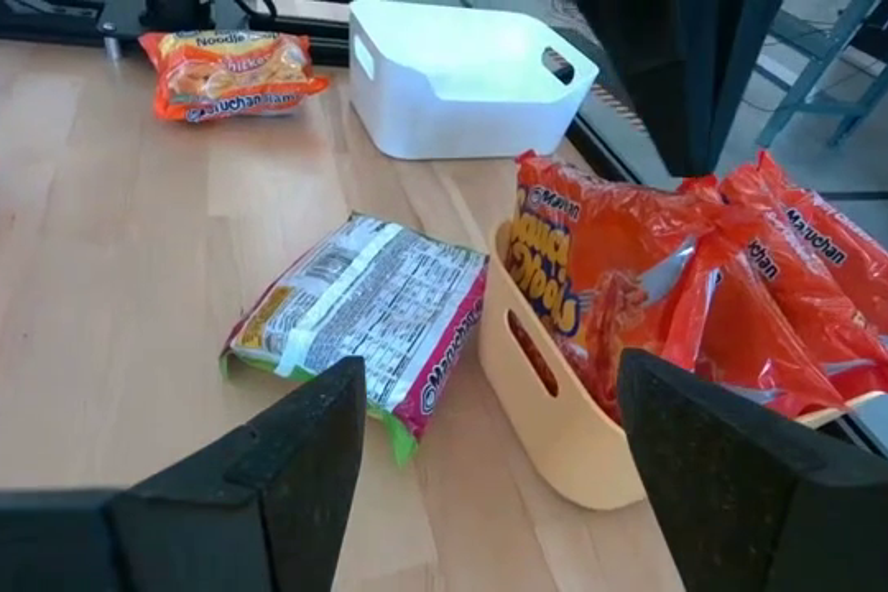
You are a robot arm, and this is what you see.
The side-to-side move that centers the gripper on the face-down packet seen at (367,321) is 4.2 centimetres to the left.
From the viewpoint of this photo, the face-down packet seen at (367,321) is 26.5 centimetres away.
